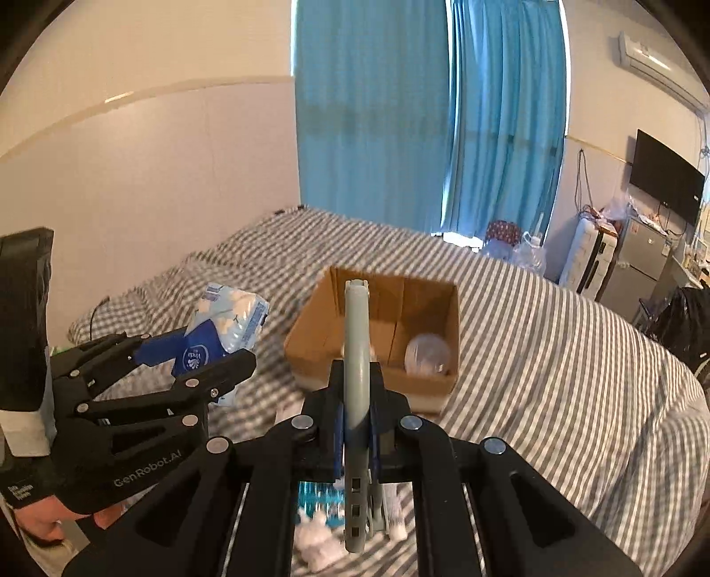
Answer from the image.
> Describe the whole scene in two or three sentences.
The photo shows a room with a large surface covered in black-and-white checked fabric, with an open cardboard box on it. Blue curtains hang at the back, and a suitcase and other belongings stand along the right side. Black gripper parts reach in from the bottom and left.
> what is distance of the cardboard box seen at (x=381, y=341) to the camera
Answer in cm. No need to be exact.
approx. 47 cm
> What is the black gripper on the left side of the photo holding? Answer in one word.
Packet
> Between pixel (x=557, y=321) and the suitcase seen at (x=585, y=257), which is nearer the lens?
pixel (x=557, y=321)
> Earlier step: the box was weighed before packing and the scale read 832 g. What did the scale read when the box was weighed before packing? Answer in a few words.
832 g
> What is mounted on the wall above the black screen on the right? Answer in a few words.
A white air conditioner
